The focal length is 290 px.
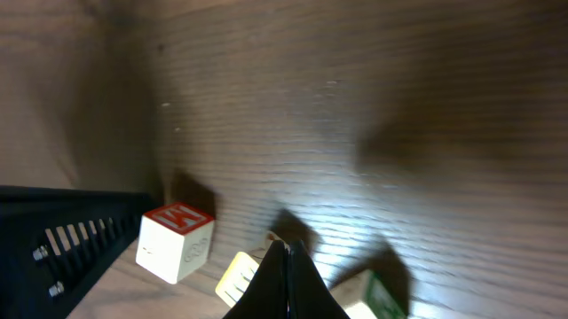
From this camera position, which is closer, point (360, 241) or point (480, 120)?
point (480, 120)

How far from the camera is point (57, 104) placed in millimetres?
223

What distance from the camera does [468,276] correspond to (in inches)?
4.81

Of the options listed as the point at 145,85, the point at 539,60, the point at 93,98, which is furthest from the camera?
the point at 93,98

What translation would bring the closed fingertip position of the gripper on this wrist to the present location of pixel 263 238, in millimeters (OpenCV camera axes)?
(-10, 10, 66)

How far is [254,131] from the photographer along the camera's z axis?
0.16 metres

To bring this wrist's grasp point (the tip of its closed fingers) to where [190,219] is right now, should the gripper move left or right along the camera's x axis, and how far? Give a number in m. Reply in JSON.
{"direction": "left", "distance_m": 0.052}

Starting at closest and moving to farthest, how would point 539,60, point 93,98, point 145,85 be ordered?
point 539,60 → point 145,85 → point 93,98

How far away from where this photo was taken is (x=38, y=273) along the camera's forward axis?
0.436ft

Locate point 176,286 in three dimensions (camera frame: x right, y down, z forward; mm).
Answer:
(-71, 86, 192)

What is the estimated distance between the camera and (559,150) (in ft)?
0.35

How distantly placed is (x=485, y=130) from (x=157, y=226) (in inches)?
6.30

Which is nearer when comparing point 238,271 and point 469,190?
point 469,190

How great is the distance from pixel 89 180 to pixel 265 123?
0.513 ft

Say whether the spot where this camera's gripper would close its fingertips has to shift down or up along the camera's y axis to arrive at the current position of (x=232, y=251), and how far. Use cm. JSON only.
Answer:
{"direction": "down", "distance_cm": 2.0}

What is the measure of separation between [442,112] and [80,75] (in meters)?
0.24

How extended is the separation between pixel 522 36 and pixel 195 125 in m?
0.16

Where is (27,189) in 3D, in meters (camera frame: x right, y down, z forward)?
(-0.138, 0.017, 0.155)

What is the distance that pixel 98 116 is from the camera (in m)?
0.20

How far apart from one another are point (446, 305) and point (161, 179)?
0.17m

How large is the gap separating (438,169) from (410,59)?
0.05 meters

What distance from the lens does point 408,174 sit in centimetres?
12.7

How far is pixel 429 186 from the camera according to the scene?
0.407 feet

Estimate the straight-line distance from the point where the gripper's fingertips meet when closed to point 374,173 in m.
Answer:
0.06

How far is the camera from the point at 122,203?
0.553 feet

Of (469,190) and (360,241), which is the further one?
(360,241)

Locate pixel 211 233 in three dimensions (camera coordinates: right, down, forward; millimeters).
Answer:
(-42, 45, 173)
